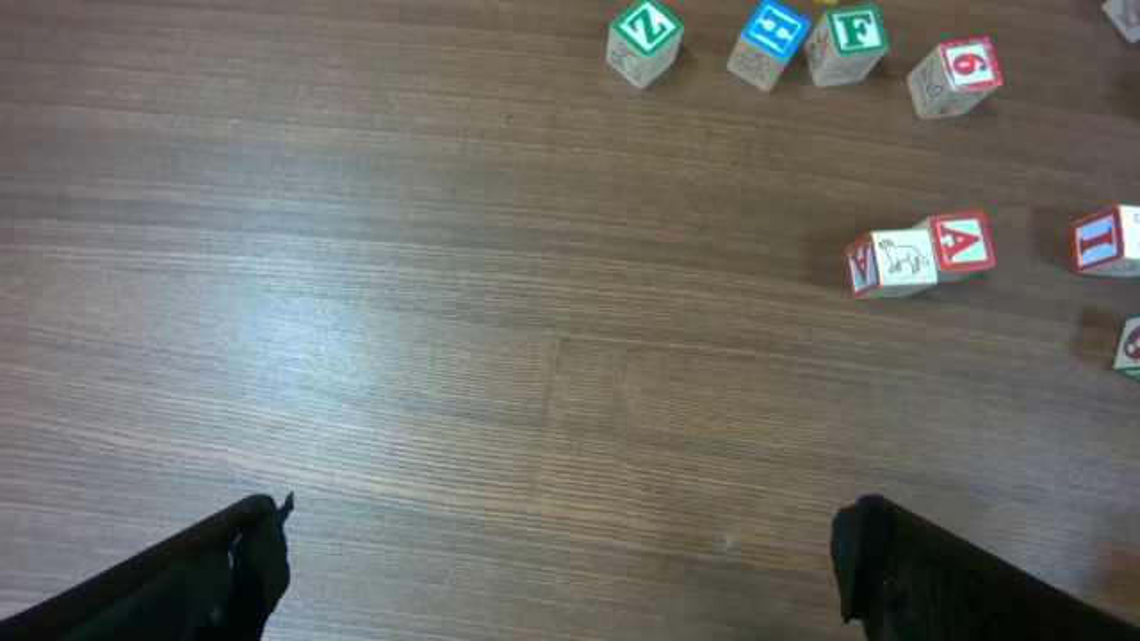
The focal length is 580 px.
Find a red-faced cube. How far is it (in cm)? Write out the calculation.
Pixel: (1107, 232)
Edges: (1105, 210), (1105, 275)
Span in the image = 275 - 210 = 65 px
Real span ~ 3.4 cm
Depth = focal length * real span / span in the image = 580 * 3.4 / 65 = 30.3 cm
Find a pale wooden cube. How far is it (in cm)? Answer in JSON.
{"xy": [893, 269], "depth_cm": 28.9}
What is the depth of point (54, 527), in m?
0.29
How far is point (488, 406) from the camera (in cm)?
30.5
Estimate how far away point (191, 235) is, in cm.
32.5
